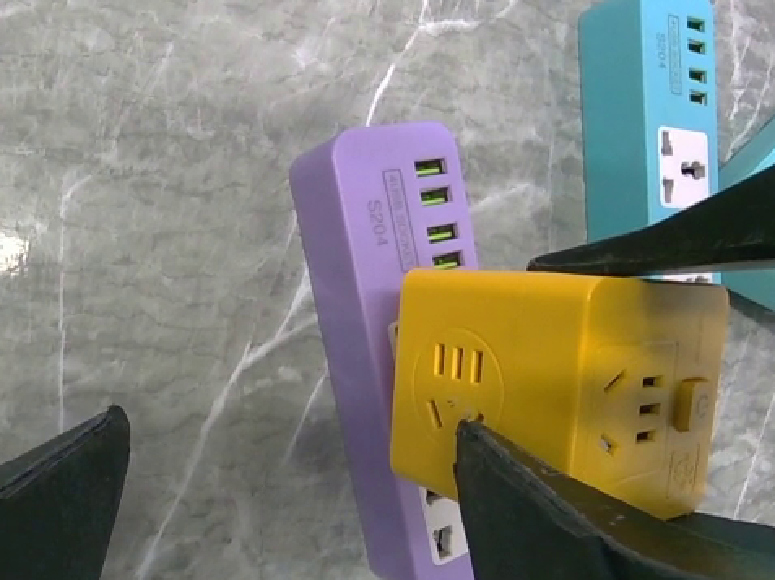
If every pixel's y were replaced by height minus y, which side would the teal power strip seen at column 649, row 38 land on, right or left? right
Suppose the teal power strip was the goal and the gripper had been traveling to the left as the camera sees it. Has it stopped short or overshot? overshot
